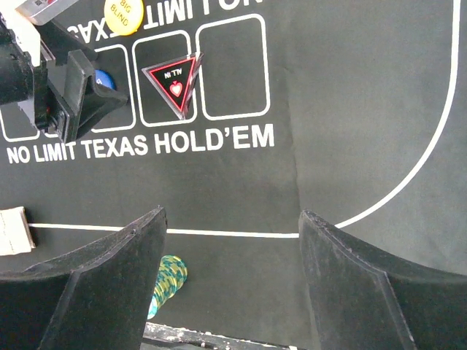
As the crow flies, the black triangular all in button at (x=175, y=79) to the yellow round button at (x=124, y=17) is 9.2 cm.
